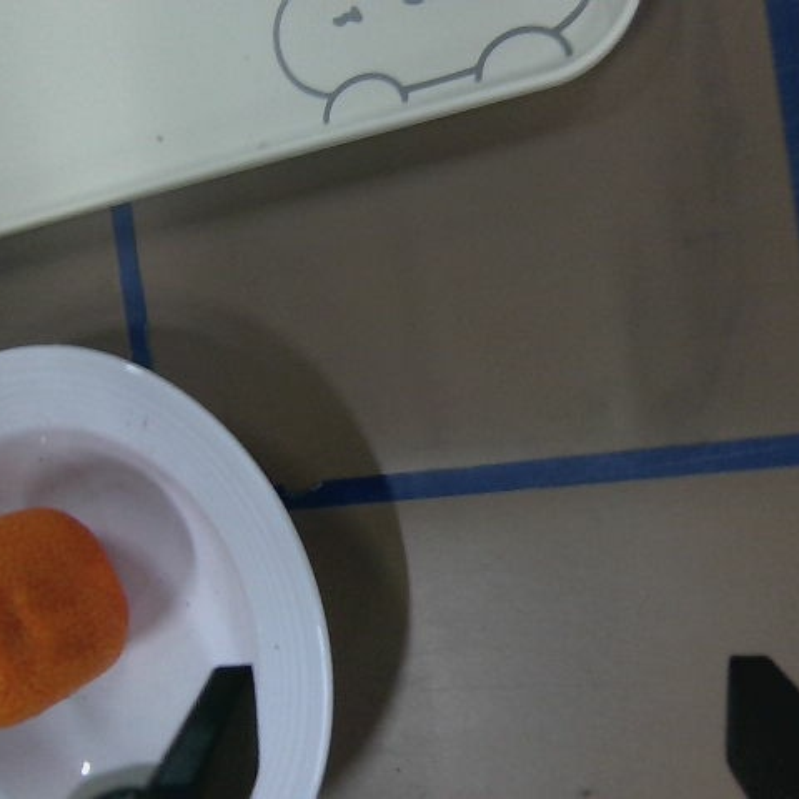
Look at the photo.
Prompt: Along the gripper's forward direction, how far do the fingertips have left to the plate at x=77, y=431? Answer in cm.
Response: About 12.7 cm along the axis.

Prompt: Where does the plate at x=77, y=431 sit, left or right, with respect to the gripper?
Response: Left, as far as I can tell.

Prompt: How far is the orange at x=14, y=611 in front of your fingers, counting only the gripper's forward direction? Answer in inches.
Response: The orange at x=14, y=611: 3.7 in.

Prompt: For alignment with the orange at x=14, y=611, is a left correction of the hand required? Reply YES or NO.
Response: YES.

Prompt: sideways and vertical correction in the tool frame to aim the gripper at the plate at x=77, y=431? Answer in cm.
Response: The gripper should go 14.1 cm left and 3.2 cm up.

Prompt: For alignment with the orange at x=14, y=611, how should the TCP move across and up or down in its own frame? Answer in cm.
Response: Shift 15.0 cm left and 2.3 cm down.

